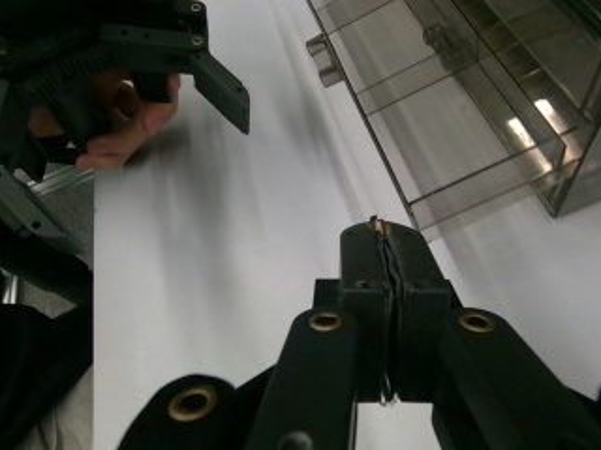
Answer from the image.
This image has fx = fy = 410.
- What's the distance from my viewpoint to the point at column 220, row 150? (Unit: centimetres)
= 28.5
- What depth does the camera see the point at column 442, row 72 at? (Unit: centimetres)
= 25.2
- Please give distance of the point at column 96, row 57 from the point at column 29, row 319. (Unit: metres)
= 0.329
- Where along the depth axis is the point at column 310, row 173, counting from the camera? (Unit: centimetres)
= 25.2
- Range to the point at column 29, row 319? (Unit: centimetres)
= 42.4
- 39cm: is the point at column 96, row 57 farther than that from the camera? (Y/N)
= N.
